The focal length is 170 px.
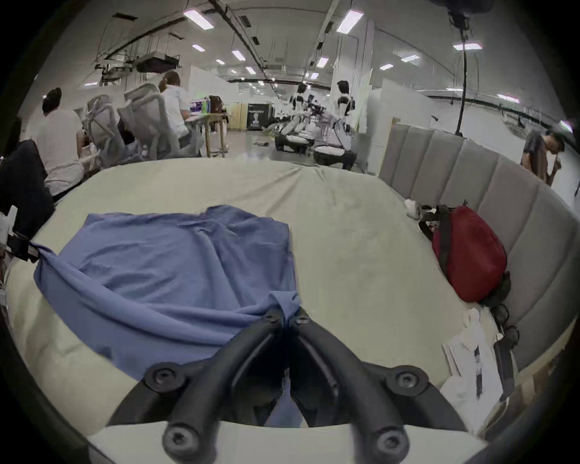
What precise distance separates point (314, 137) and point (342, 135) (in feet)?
3.424

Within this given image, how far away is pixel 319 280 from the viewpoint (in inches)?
10.78

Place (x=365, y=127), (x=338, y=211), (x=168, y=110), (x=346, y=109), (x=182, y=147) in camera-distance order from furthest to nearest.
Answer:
(x=365, y=127), (x=346, y=109), (x=182, y=147), (x=168, y=110), (x=338, y=211)

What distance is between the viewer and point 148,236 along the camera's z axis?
0.932 feet

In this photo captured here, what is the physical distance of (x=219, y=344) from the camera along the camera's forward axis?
16.3cm

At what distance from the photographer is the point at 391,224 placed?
45.5cm

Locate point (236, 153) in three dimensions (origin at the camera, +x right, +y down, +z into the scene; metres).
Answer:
(-1.067, -1.566, 3.070)

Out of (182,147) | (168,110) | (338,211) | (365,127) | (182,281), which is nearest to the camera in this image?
(182,281)

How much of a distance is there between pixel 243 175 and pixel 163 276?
19.66 inches

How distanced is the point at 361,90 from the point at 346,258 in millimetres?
3813

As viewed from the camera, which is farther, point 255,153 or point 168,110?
point 255,153

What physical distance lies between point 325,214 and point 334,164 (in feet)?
8.064

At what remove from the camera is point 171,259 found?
0.832ft

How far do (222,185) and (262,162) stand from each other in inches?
13.14

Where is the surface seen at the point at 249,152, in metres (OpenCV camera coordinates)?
(-0.827, -1.635, 3.198)

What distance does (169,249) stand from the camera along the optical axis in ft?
0.884

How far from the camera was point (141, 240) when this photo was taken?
272 mm

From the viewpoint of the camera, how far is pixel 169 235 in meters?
0.298

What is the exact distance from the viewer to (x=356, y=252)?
34.0 centimetres

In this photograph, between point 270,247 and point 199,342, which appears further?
point 270,247

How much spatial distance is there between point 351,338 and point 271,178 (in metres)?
0.568
